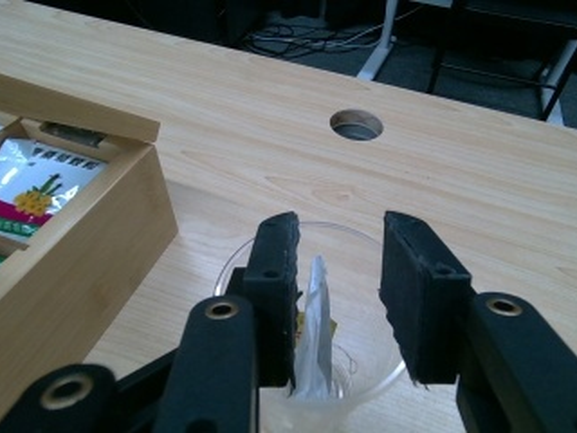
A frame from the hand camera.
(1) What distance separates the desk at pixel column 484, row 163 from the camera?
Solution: approx. 33.1 cm
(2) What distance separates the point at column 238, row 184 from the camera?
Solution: approx. 30.2 cm
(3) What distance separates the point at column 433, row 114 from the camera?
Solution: approx. 37.9 cm
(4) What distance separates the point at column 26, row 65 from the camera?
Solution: approx. 40.7 cm
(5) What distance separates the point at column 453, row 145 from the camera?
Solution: approx. 34.6 cm
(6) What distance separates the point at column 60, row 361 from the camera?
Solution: approx. 19.3 cm
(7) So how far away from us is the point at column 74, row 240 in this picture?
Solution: approx. 17.9 cm
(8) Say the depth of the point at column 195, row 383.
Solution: approx. 5.3 cm
